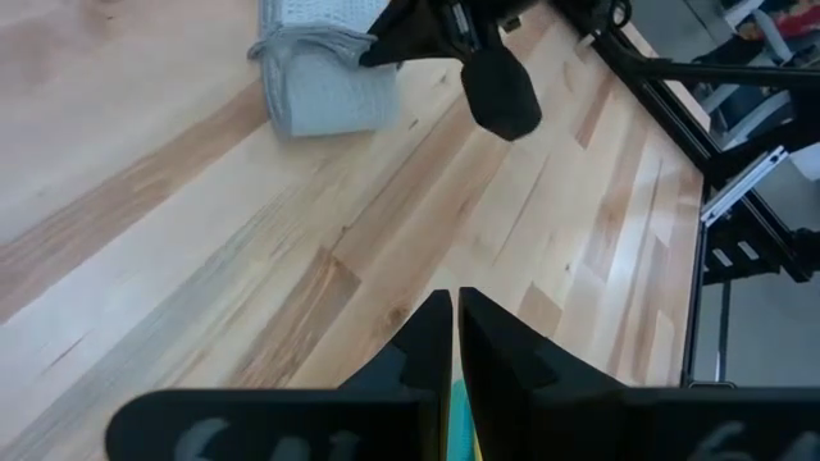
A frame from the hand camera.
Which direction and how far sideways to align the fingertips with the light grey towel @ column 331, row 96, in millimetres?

left by 73 mm

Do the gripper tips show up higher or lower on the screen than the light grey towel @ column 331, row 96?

lower

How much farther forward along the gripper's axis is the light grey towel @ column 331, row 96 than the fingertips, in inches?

9 in

